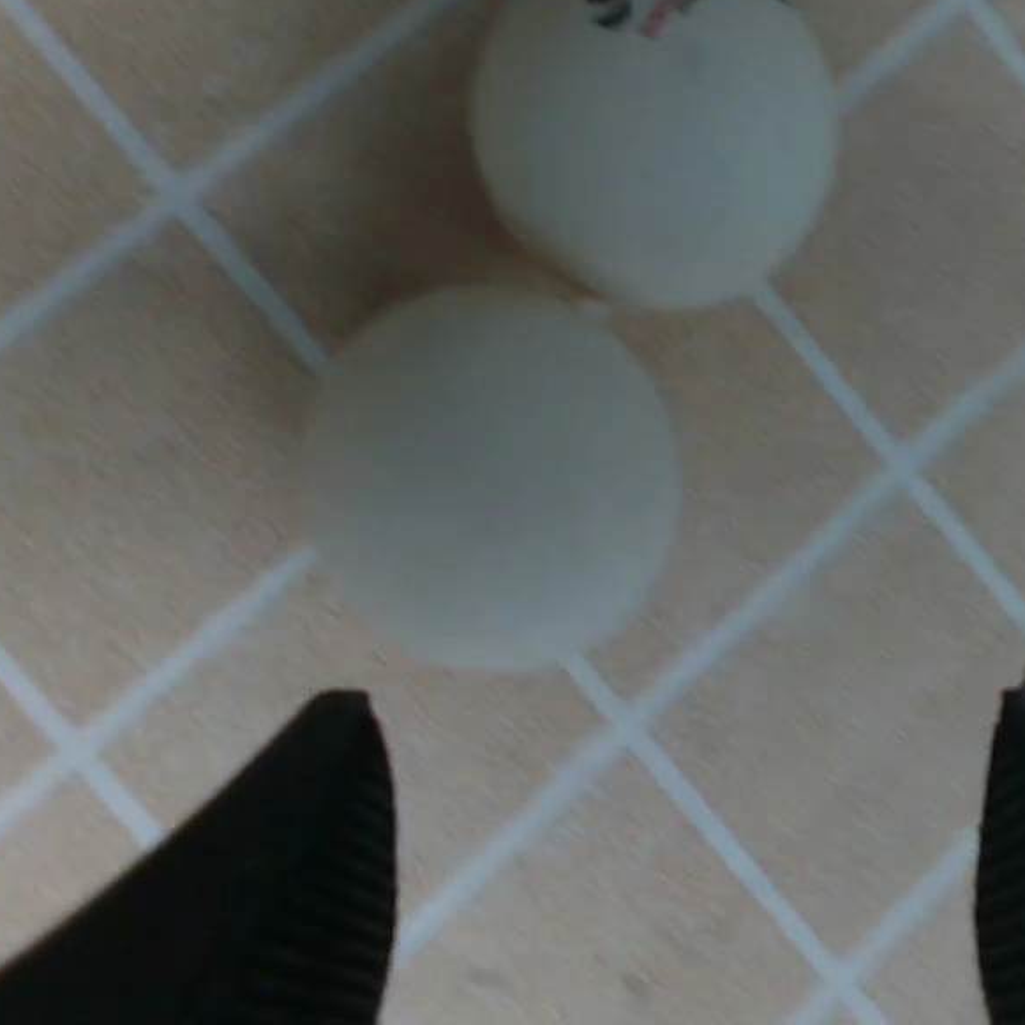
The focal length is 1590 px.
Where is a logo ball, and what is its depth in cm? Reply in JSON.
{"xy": [655, 115], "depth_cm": 15.9}
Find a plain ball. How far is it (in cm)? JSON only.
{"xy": [493, 478], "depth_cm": 15.2}
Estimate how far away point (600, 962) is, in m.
0.187
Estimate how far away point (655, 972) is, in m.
0.188
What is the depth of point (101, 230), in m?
0.182
